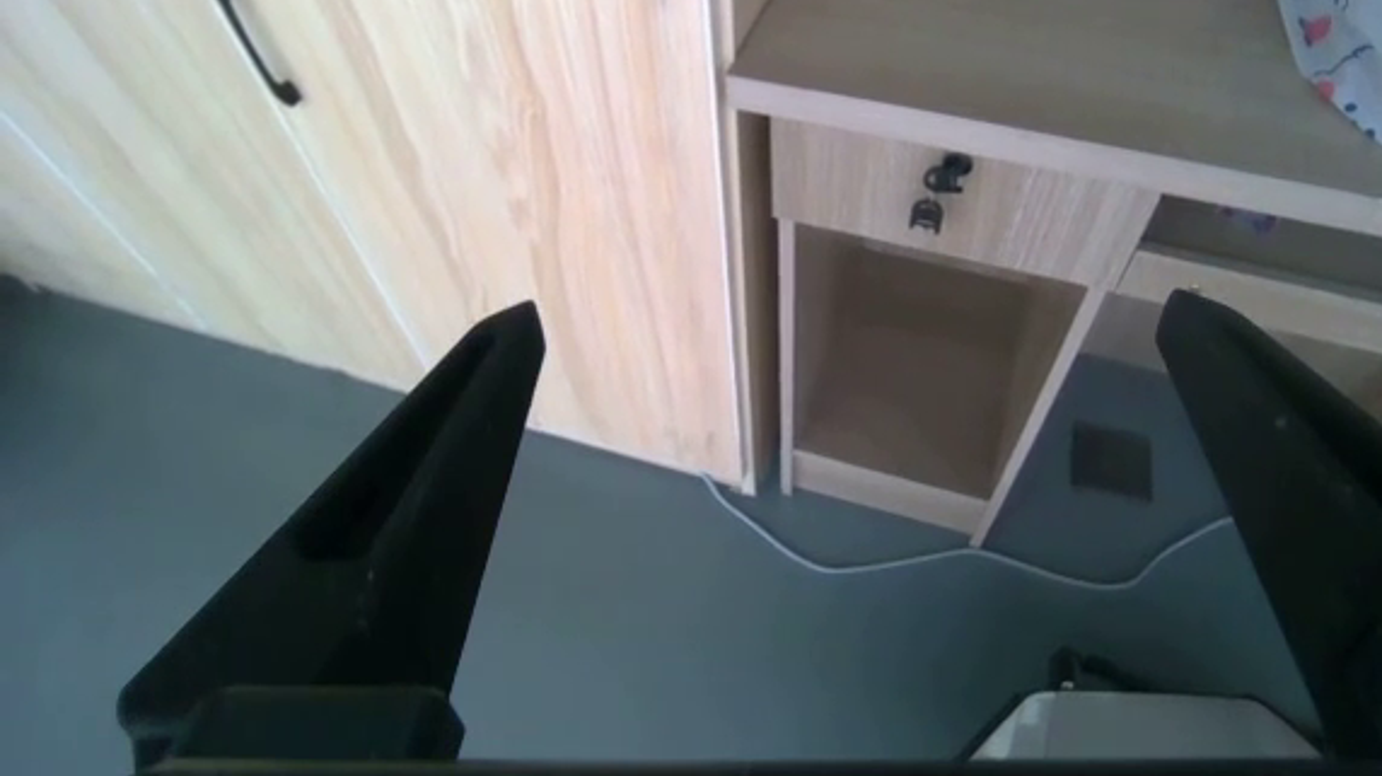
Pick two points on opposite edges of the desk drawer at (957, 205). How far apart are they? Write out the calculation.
True span ≈ 29.5 cm
Edges: (775, 171), (1135, 240)
Span in pixels = √((1135 - 775)² + (240 - 171)²) = 367 px
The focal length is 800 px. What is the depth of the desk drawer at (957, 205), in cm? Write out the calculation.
Depth = focal length · true span / span in pixels = 800 · 29.5 / 367 = 64.3 cm
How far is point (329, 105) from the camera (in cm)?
73.0
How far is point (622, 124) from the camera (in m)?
0.649
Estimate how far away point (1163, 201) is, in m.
0.647
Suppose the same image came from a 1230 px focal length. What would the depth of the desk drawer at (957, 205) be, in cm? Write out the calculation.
Depth = focal length · true span / span in pixels = 1230 · 29.5 / 367 = 98.9 cm
